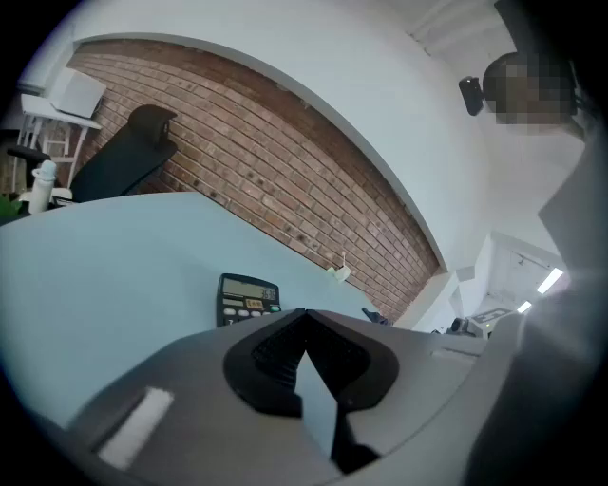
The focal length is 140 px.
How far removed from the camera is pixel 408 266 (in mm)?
1098

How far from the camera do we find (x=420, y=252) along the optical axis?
1.088m

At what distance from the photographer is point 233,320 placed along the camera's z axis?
0.581 feet

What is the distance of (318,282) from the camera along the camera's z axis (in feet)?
2.016

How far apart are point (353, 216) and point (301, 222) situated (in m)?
0.325

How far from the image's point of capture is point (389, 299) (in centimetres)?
118.2

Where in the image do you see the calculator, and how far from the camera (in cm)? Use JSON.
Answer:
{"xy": [249, 297], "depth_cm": 22.5}

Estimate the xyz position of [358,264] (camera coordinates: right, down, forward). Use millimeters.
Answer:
(387, 161, 955)

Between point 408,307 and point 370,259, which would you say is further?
point 408,307

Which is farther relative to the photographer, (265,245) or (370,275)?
(370,275)

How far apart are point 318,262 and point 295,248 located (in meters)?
0.177

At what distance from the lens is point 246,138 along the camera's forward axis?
58.8 cm

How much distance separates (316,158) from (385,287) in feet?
3.686

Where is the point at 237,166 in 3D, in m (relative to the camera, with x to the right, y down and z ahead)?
(-0.319, -0.368, 0.623)

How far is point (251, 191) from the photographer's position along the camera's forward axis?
673 mm

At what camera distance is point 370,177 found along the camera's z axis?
2.565ft

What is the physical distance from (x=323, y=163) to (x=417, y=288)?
1.541 metres

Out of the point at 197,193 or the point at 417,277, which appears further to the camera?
the point at 417,277
